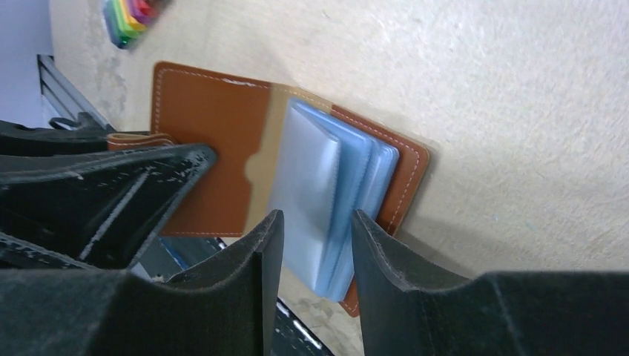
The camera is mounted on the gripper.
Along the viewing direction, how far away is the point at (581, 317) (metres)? 0.031
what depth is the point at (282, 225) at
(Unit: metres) 0.135
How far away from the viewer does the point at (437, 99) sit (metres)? 0.135
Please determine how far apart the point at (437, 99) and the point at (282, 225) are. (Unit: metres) 0.084
